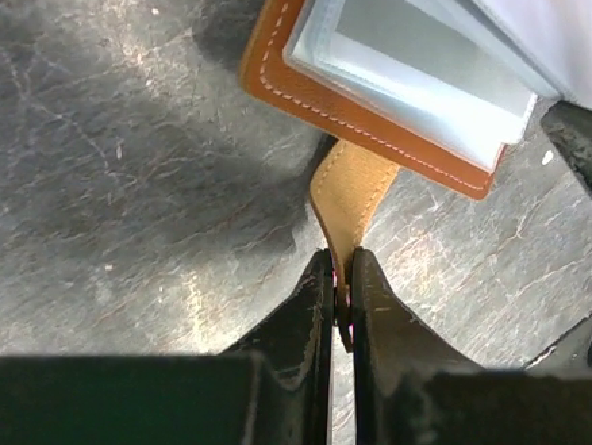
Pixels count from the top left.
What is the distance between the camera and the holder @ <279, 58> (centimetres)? 10.7
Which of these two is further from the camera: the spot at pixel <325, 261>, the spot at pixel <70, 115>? spot at pixel <325, 261>
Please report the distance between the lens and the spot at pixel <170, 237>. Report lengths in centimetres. 12.8
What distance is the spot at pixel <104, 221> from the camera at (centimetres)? 11.7
